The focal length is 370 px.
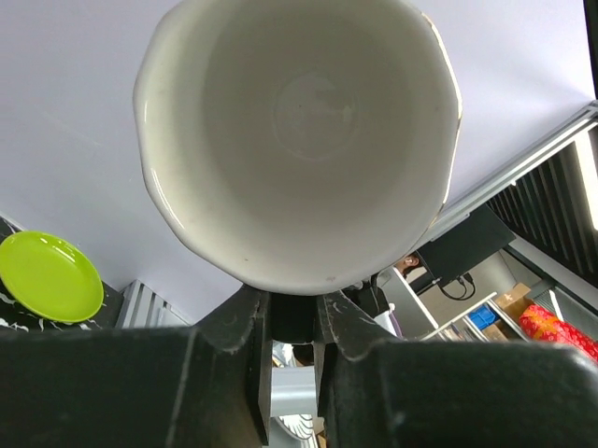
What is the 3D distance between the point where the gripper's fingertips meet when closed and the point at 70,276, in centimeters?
51.6

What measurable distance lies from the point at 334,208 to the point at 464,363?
76 mm

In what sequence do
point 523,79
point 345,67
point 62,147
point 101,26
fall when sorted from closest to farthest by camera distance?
point 345,67 → point 101,26 → point 62,147 → point 523,79

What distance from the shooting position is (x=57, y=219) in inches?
23.62

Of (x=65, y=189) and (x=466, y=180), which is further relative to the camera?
(x=466, y=180)

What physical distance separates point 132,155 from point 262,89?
54.5 cm

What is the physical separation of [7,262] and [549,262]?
14.365 ft

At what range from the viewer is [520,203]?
3.692 meters

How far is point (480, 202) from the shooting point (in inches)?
29.68

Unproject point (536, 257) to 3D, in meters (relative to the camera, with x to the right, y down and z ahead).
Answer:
(2.464, 0.310, 3.759)

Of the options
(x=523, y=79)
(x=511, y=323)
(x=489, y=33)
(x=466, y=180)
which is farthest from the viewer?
(x=511, y=323)

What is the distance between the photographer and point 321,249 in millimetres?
102

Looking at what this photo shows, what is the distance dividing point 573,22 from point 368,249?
30.83 inches

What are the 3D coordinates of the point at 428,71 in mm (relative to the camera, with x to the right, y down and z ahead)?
(30, -36, 84)

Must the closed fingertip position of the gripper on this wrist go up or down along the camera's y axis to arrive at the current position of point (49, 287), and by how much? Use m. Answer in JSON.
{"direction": "down", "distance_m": 0.062}

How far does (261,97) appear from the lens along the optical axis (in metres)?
0.108

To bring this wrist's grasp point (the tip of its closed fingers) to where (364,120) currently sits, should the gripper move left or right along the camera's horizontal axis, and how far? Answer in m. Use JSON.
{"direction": "right", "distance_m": 0.020}

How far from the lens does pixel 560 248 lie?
11.599 ft

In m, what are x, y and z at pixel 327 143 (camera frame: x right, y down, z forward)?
(0.008, -0.025, 0.109)

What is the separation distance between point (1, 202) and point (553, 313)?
13.894 ft

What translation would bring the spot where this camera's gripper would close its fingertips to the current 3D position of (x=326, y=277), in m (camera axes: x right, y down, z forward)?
(0.009, -0.006, -0.052)

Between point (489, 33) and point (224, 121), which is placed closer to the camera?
point (224, 121)

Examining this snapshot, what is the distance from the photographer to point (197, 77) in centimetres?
10.1

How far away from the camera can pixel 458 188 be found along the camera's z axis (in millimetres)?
749

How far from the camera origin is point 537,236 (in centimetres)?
373.4

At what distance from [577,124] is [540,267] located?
3588 millimetres

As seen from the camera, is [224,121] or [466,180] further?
[466,180]
